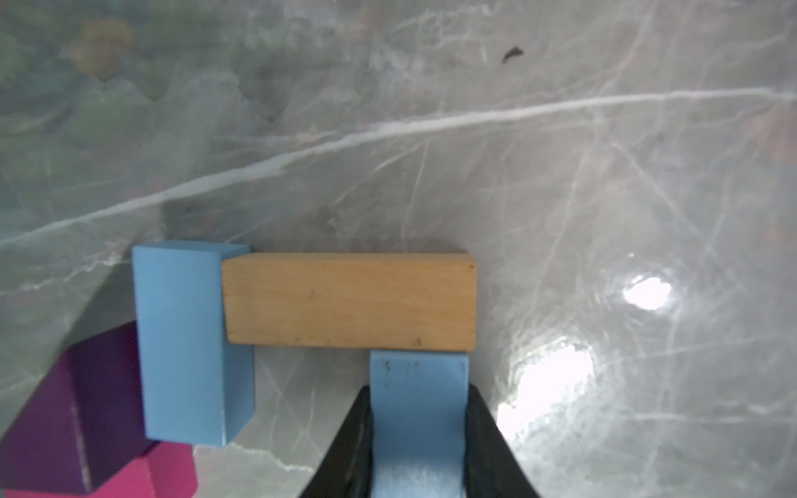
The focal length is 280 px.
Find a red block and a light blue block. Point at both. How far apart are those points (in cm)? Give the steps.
Red block: at (162, 474), depth ≈ 9.1 cm
Light blue block: at (419, 381), depth ≈ 7.6 cm
Offset in the image plane ≈ 9.1 cm
Depth offset = 9.1 - 7.6 = 1.5 cm
Distance = √(offset in the image plane² + depth offset²) = √(9.1² + 1.5²) = 9.2 cm
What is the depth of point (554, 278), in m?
0.09
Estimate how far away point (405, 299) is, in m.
0.07
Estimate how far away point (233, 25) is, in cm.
8.4
